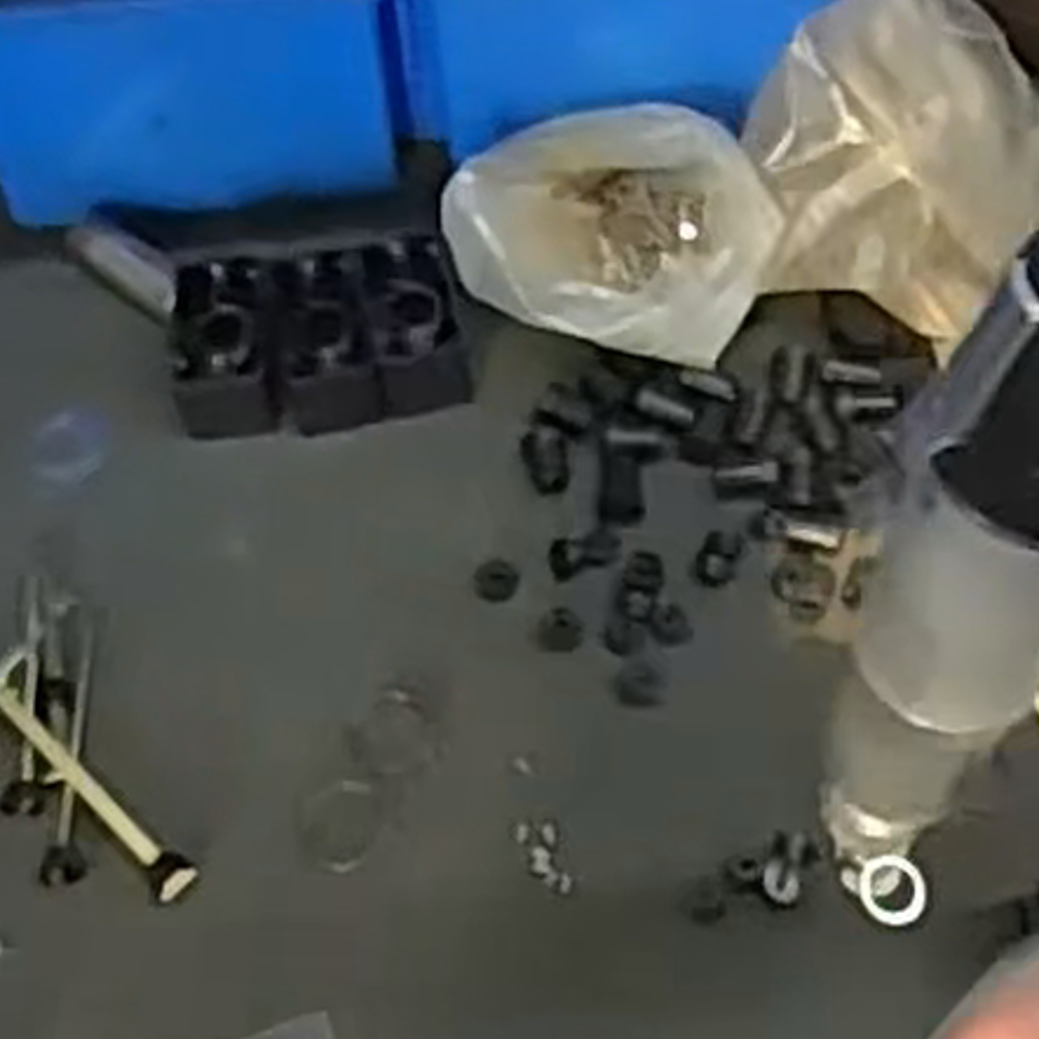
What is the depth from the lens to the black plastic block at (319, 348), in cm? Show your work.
Edge pixels: (168, 356), (461, 322)
Actual size across the line of sight: about 9.6 cm
Apparent size = sqrt((461 - 168)^2 + (356 - 322)^2) = 295 px
Focal length: about 1840 px
Depth = focal length * actual size / apparent size = 1840 * 9.6 / 295 = 59.9 cm
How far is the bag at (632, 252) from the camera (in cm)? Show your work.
Edge pixels: (439, 226), (783, 226)
Actual size across the line of sight: about 11.4 cm
Apparent size = 783 - 439 = 344 px
Depth = focal length * actual size / apparent size = 1840 * 11.4 / 344 = 61.0 cm
